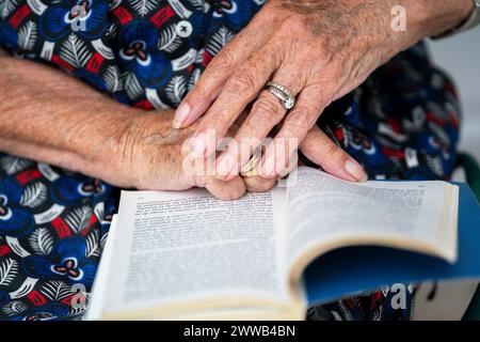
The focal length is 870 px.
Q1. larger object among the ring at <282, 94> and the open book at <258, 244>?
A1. The open book

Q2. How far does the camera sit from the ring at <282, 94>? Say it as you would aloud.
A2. Fifty-seven centimetres

